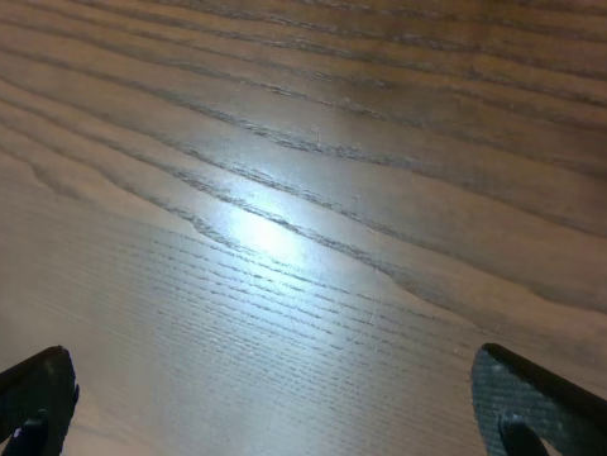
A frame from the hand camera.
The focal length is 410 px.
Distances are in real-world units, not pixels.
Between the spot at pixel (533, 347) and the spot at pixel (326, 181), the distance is 3.7 inches.
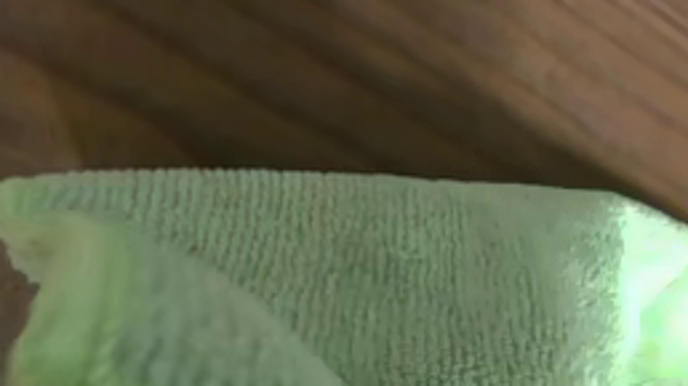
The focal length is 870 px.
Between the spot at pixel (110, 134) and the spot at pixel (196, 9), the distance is 1.2 inches.
